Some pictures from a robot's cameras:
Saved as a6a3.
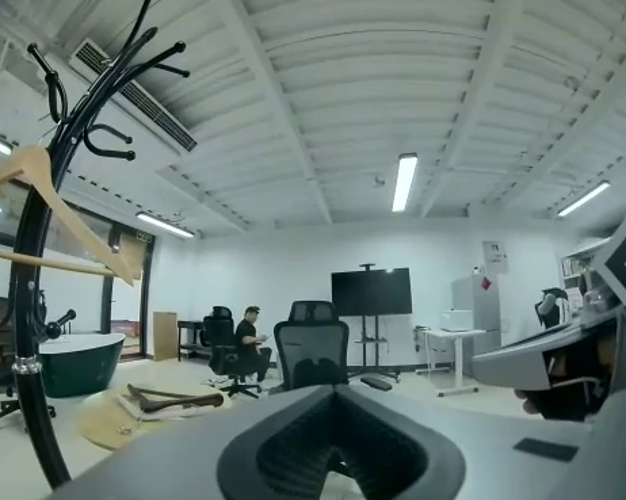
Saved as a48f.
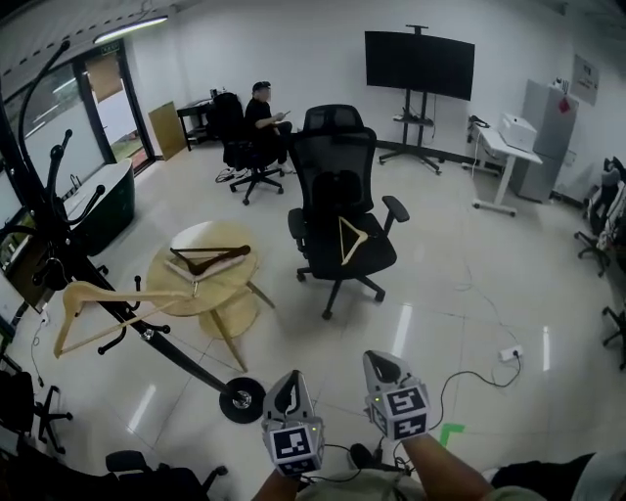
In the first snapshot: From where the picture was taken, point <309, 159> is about 11.5 feet away.
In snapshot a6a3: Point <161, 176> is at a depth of 11.6 feet.
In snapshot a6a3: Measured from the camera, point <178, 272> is 20.8 feet away.
